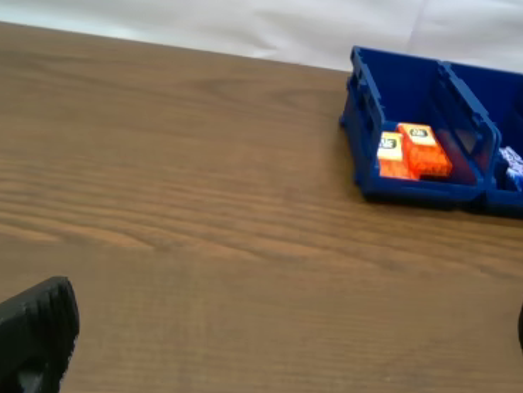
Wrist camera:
What's the spacing between the jaw tips and the blue tray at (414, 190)? Use cm. Reply in plain English.
The distance separating the blue tray from the fingertips is 29.6 cm.
